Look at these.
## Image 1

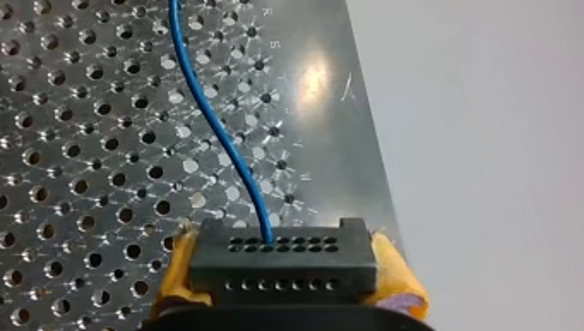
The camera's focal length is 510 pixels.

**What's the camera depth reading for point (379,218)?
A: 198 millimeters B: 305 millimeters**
B: 305 millimeters

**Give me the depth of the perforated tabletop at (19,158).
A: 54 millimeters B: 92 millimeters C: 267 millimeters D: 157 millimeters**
C: 267 millimeters

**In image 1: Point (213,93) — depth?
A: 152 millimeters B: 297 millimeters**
B: 297 millimeters

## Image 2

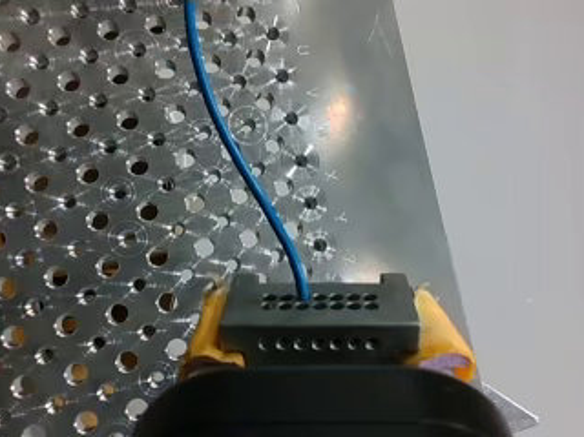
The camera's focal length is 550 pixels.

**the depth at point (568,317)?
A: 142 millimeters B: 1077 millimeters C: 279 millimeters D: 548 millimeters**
C: 279 millimeters

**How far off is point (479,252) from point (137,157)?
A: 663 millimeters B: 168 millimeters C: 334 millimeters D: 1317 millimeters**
B: 168 millimeters

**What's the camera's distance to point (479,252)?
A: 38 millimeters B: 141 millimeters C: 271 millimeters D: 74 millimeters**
C: 271 millimeters

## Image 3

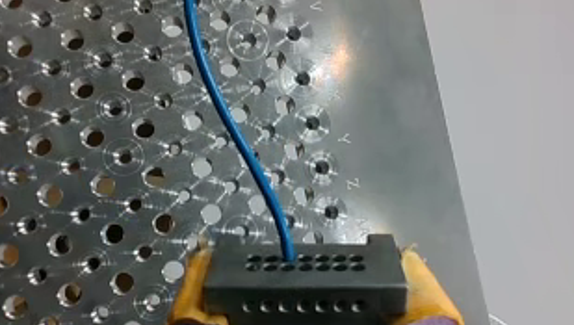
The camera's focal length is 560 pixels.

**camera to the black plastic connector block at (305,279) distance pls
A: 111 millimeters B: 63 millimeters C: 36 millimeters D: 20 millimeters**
A: 111 millimeters

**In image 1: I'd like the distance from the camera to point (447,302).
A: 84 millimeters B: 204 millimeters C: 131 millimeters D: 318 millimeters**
D: 318 millimeters

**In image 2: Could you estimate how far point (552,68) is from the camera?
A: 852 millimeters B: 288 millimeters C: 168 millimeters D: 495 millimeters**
B: 288 millimeters

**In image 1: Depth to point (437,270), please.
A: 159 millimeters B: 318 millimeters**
B: 318 millimeters

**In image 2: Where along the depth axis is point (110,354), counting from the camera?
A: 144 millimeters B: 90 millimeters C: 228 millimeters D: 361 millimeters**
C: 228 millimeters

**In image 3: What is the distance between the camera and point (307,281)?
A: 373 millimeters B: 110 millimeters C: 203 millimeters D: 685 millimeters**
B: 110 millimeters

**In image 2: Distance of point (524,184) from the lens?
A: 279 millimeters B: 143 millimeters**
A: 279 millimeters

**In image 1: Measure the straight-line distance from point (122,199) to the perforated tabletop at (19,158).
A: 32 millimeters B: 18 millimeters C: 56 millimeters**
C: 56 millimeters

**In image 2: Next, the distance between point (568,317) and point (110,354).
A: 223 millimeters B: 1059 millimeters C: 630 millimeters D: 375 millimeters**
A: 223 millimeters

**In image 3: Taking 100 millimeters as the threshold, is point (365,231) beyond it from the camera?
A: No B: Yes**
B: Yes

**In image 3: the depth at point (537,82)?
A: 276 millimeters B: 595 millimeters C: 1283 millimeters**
A: 276 millimeters

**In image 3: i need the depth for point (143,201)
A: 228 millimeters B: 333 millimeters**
A: 228 millimeters

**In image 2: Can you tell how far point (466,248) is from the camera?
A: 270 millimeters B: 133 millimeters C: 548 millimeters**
A: 270 millimeters

